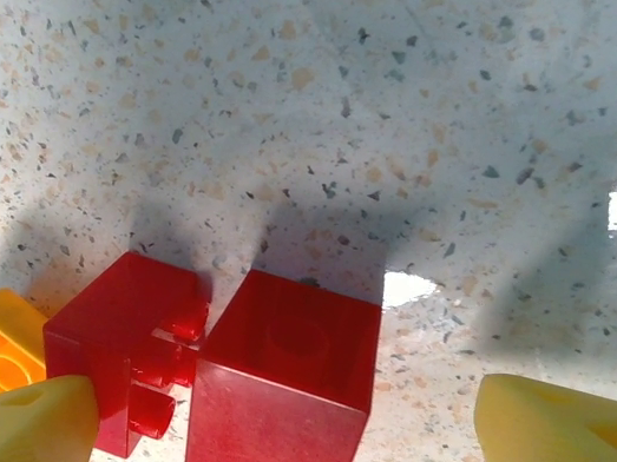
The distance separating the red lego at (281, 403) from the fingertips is 1.4 cm.
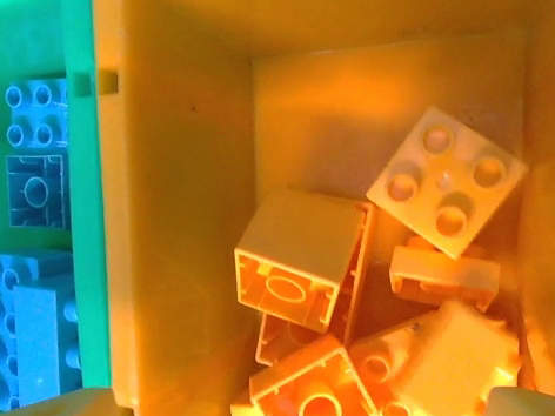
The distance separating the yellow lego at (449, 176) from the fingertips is 7.5 cm.
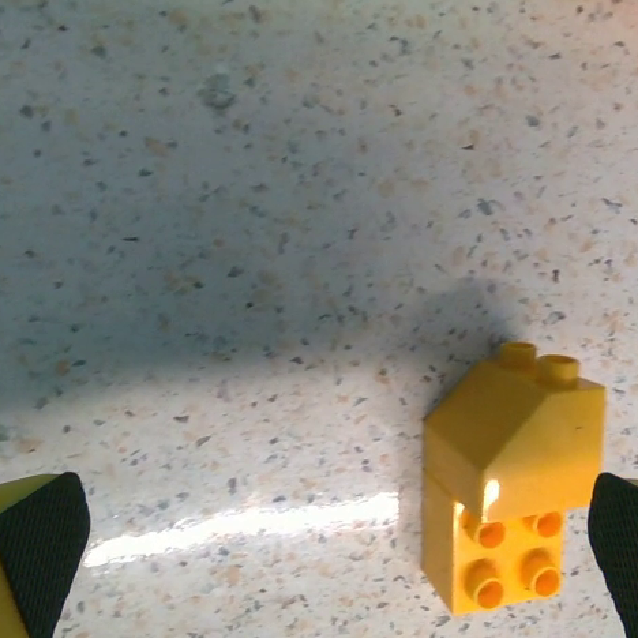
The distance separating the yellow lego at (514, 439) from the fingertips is 4.5 cm.
